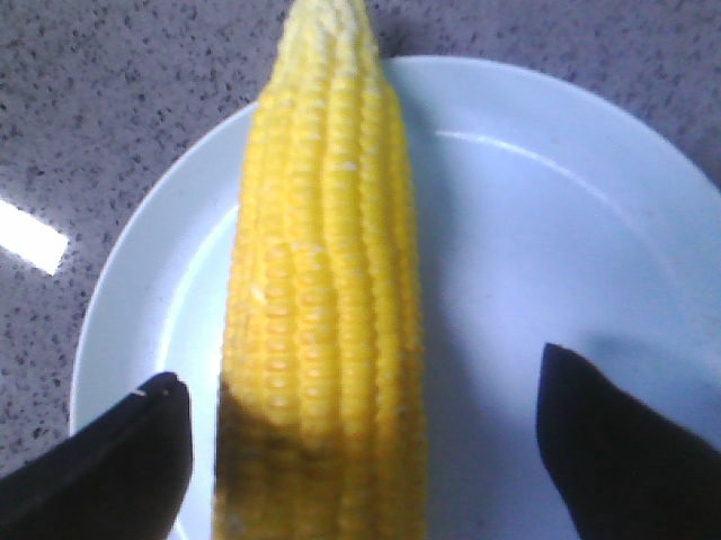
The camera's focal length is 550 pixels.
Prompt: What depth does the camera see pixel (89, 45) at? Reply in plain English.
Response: Seen from the camera, pixel (89, 45) lies at a depth of 0.206 metres.

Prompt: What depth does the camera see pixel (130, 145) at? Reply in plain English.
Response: Seen from the camera, pixel (130, 145) lies at a depth of 0.196 metres.

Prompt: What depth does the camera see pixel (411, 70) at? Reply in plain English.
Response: Seen from the camera, pixel (411, 70) lies at a depth of 0.155 metres.

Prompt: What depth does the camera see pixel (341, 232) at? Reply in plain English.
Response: Seen from the camera, pixel (341, 232) lies at a depth of 0.121 metres.

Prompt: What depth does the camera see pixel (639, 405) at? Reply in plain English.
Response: Seen from the camera, pixel (639, 405) lies at a depth of 0.093 metres.

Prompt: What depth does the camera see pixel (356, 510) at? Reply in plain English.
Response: Seen from the camera, pixel (356, 510) lies at a depth of 0.110 metres.

